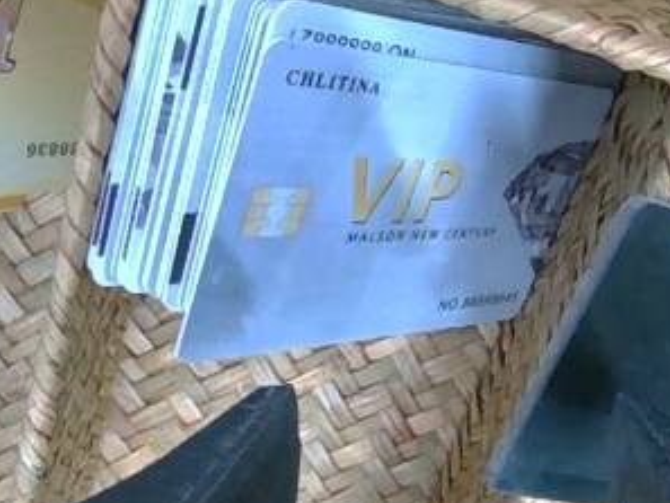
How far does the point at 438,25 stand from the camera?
0.507 feet

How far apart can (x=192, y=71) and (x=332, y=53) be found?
21 millimetres

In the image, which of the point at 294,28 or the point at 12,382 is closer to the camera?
the point at 294,28

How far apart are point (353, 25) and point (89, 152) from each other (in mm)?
43

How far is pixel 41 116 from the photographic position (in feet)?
0.624

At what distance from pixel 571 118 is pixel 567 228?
0.079 feet

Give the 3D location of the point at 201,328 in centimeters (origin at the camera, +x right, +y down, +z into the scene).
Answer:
(-2.0, 1.2, 15.6)

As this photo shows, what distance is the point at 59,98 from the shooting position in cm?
19.1

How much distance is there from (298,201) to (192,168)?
17 millimetres

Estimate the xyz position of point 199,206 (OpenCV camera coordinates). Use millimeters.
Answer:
(-20, -7, 155)

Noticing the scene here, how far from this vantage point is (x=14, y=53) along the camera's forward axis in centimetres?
18.0

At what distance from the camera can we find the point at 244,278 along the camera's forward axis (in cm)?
15.6

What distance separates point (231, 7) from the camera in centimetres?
14.1

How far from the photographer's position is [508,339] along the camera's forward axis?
217 mm

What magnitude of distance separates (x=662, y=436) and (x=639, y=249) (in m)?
0.029

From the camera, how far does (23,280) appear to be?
0.757ft

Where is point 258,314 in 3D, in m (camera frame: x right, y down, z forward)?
(-0.012, 0.010, 0.162)

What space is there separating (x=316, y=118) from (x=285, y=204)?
0.048 feet

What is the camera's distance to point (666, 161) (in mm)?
145
